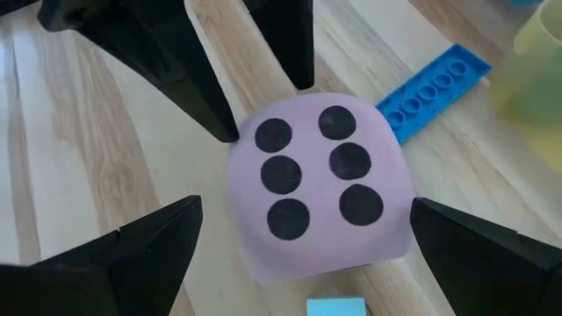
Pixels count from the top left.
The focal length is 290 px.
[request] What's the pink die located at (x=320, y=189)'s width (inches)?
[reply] 3.0 in
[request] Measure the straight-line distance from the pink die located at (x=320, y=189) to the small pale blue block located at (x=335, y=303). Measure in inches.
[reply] 3.2 in
